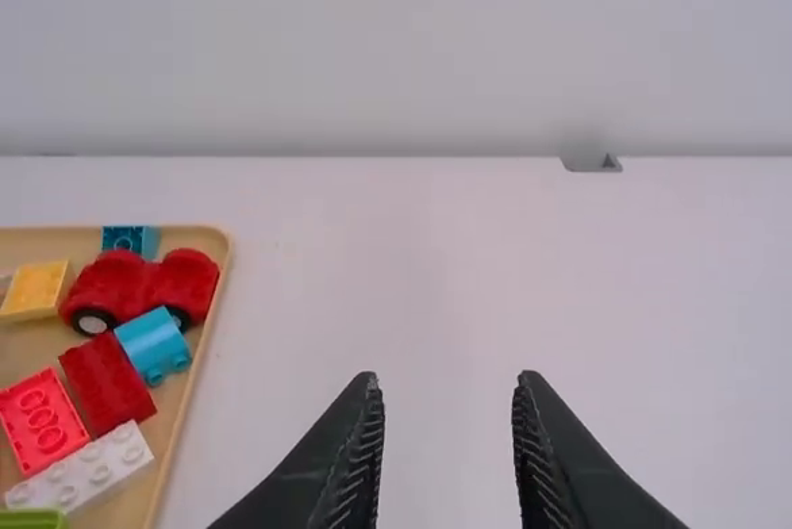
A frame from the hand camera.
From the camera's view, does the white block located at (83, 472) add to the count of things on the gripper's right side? No
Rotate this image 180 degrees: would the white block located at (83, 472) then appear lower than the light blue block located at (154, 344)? No
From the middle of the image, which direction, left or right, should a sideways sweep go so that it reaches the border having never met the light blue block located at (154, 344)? Right
